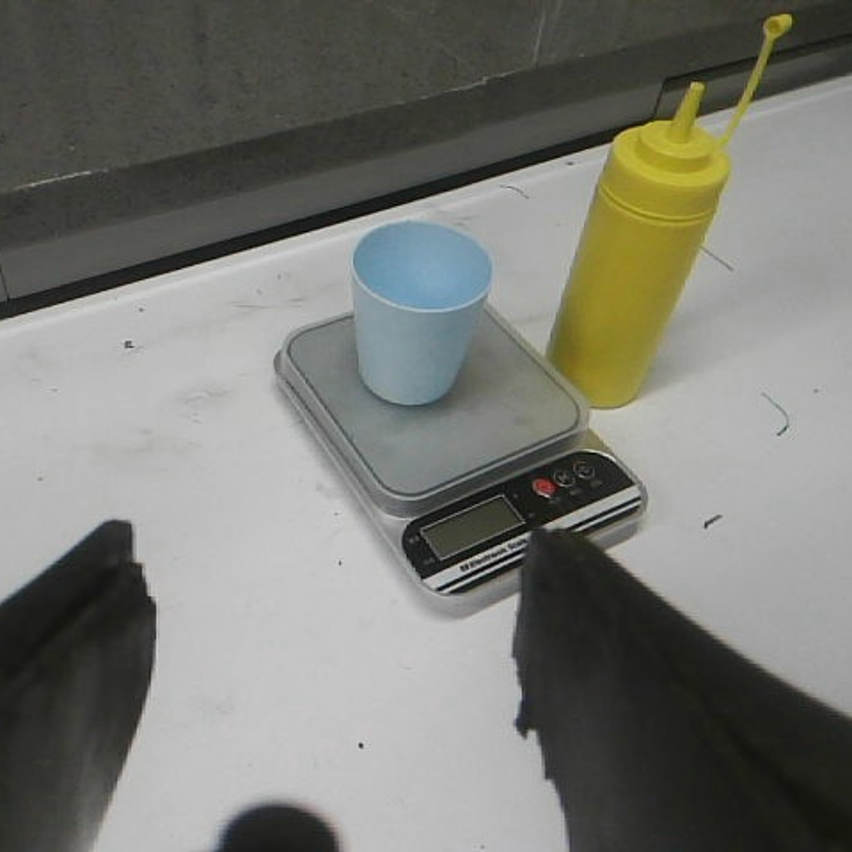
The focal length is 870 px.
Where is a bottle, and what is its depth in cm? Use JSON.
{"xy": [666, 173], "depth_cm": 44.2}
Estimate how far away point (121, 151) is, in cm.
56.6
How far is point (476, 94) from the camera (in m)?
0.664
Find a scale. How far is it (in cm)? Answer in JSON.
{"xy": [457, 474], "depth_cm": 46.3}
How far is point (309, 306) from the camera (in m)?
0.611
